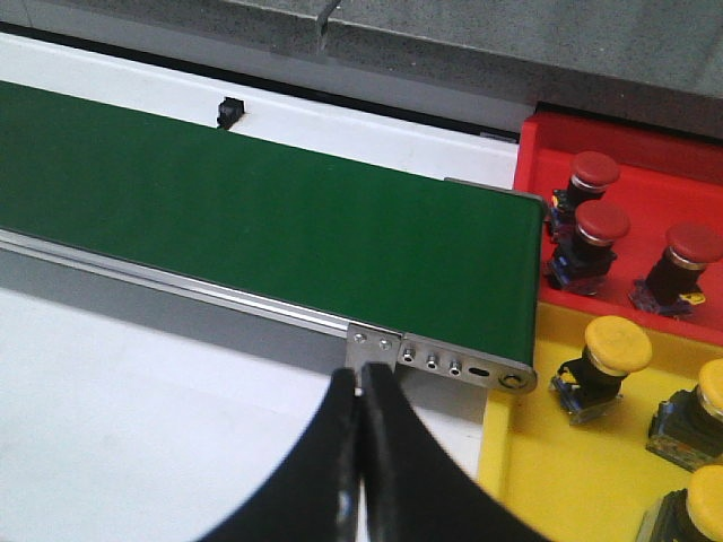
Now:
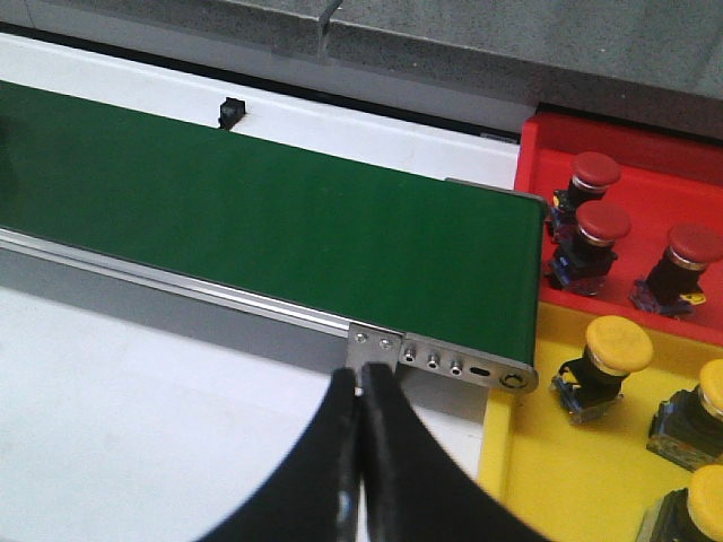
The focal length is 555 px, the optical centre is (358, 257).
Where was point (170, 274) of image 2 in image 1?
[167, 274]
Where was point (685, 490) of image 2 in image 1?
[684, 491]
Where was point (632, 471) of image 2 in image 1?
[631, 471]
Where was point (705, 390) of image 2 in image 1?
[704, 390]
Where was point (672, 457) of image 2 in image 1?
[672, 458]
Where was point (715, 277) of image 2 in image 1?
[715, 276]
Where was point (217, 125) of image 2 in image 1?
[216, 125]
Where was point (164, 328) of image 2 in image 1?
[162, 328]
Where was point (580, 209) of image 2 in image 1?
[579, 209]
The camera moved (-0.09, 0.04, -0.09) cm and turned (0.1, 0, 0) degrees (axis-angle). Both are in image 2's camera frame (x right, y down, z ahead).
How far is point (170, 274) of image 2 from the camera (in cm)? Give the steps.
In image 1: (167, 274)
Lens distortion: small
Corrected for the turn = (167, 274) rotated by (-0.1, 0, 0) degrees = (167, 275)
Shift in x = 167 − 170 = -3 px, too small to triangulate
Estimated depth ≈ 35.4 cm
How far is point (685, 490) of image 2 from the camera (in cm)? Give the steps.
In image 1: (684, 491)
Lens distortion: small
Corrected for the turn = (684, 491) rotated by (-0.1, 0, 0) degrees = (684, 492)
Shift in y = 492 − 490 = 2 px, too small to triangulate
Estimated depth ≈ 28.7 cm
